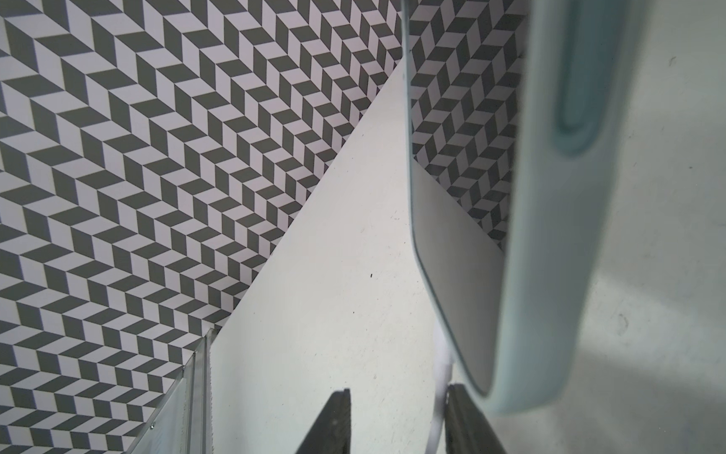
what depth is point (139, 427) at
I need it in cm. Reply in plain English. Approximately 44.8 cm.
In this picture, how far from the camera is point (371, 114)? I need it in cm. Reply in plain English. It's about 40.4 cm away.
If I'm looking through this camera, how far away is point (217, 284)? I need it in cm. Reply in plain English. The camera is 44.2 cm from point (217, 284).
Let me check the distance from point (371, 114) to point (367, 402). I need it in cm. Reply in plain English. About 33.8 cm, straight-line.
